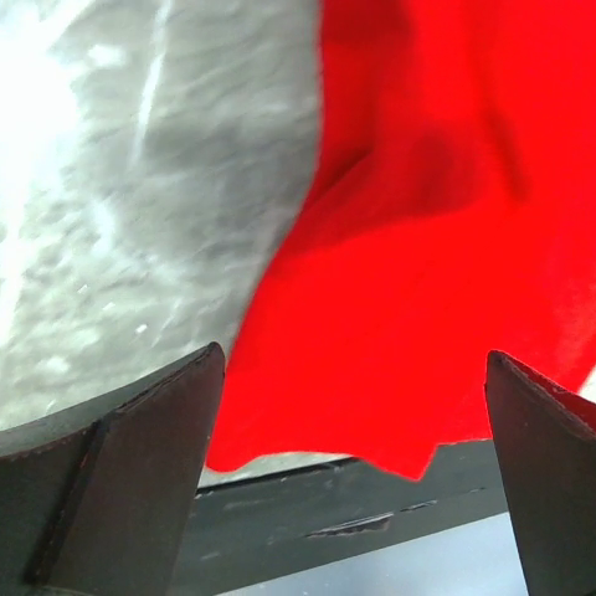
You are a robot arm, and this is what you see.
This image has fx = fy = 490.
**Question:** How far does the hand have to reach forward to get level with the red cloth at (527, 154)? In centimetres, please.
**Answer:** 9.0 centimeters

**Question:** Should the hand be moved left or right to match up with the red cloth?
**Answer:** right

